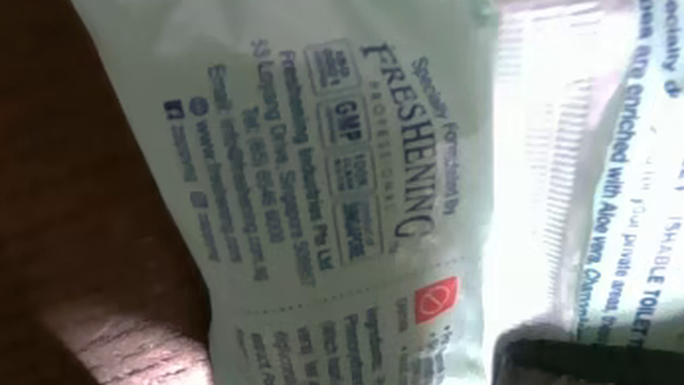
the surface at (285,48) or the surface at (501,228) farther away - the surface at (501,228)
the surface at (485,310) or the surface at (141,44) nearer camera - the surface at (141,44)
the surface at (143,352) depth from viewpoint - 8.7cm
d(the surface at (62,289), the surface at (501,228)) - 5.8cm
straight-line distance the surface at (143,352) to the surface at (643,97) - 7.2cm
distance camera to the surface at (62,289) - 7.9cm
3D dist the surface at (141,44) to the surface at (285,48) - 1.4cm
